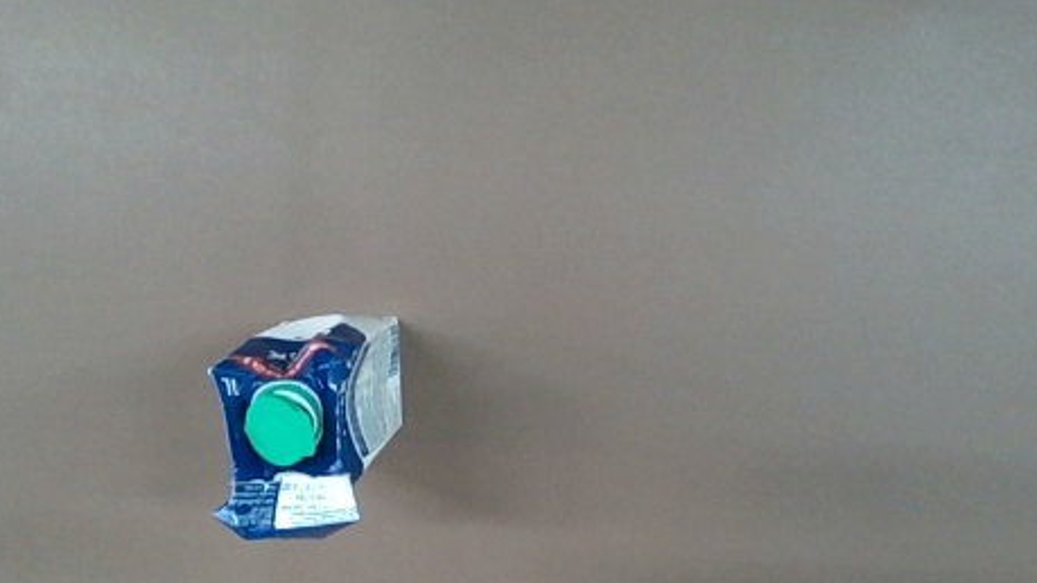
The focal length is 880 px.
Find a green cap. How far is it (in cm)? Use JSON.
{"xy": [285, 412], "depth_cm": 35.7}
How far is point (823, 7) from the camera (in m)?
0.493
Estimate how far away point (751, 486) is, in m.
0.553
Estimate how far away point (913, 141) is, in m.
0.504
